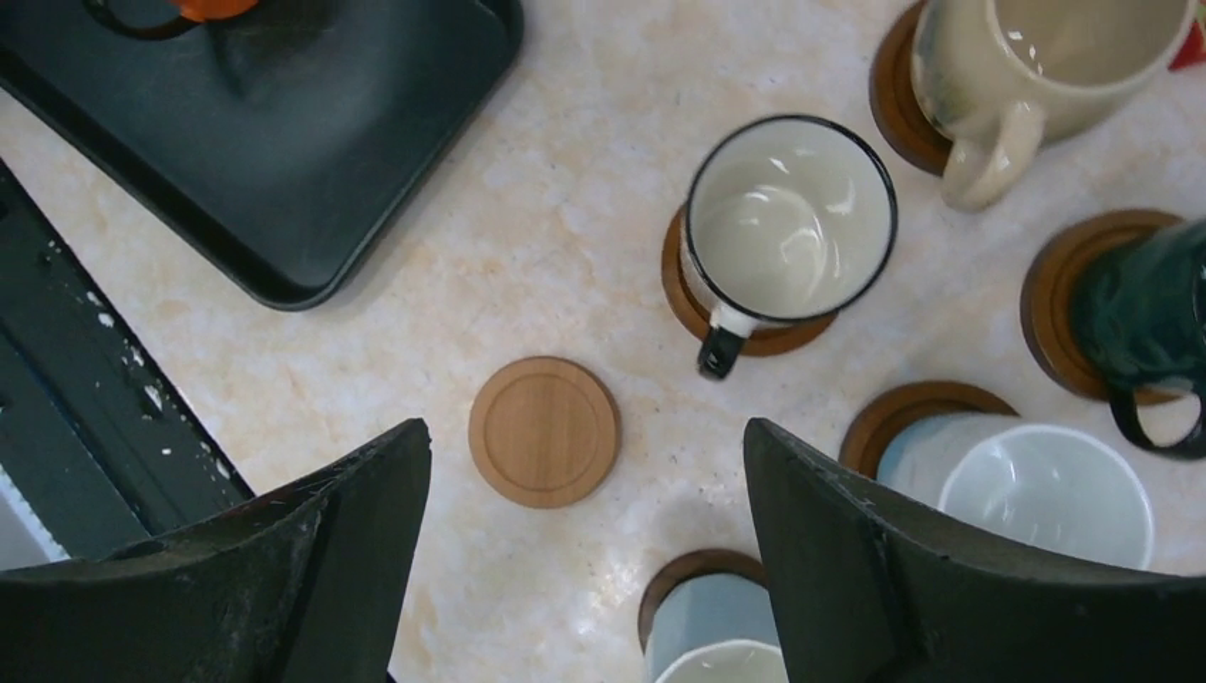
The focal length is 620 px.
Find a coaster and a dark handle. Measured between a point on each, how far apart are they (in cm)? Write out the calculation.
Coaster: at (546, 416), depth ≈ 36.5 cm
Dark handle: at (721, 342), depth ≈ 27.1 cm
Difference in the image plane ≈ 9.6 cm
Depth difference = 36.5 - 27.1 = 9.4 cm
Total distance = √(difference in the image plane² + depth difference²) = √(9.6² + 9.4²) = 13.4 cm
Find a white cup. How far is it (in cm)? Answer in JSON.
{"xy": [790, 226], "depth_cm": 35.3}
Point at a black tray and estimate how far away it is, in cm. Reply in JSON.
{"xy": [273, 121], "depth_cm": 38.9}
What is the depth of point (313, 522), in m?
0.086
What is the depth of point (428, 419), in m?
0.378
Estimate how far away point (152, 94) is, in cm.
39.6
